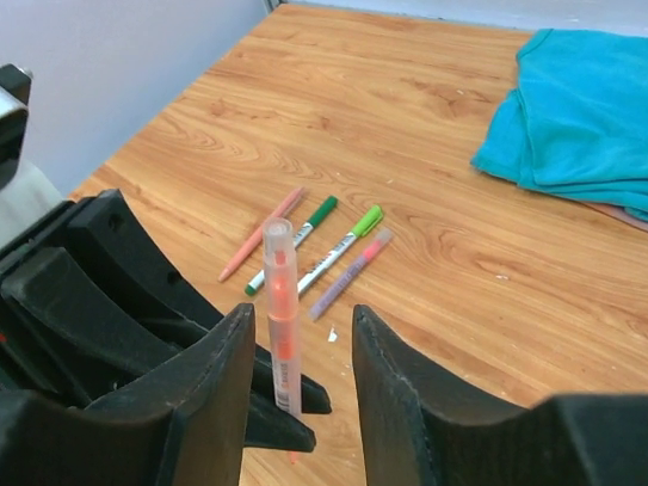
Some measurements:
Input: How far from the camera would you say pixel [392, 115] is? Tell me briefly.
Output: Roughly 586 millimeters.
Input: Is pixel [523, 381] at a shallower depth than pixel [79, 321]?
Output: no
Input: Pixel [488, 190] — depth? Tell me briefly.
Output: About 476 millimeters from the camera.
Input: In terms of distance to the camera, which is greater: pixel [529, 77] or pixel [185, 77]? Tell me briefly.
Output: Pixel [185, 77] is further away.
